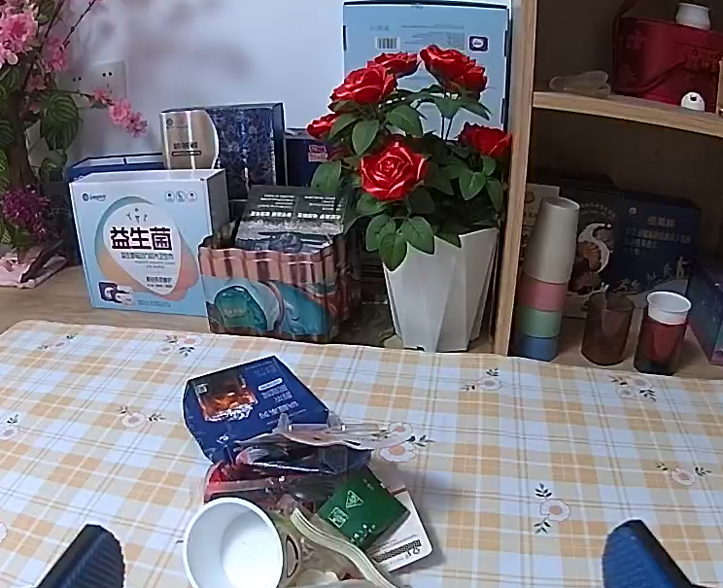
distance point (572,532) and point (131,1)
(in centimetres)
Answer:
121.0cm or so.
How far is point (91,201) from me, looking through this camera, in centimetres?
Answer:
93.9cm.
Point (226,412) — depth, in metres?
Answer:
I'd estimate 0.653m.
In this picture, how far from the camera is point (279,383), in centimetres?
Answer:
Its depth is about 69.4cm.
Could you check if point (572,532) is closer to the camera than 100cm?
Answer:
Yep
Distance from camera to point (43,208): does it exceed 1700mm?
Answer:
Nope
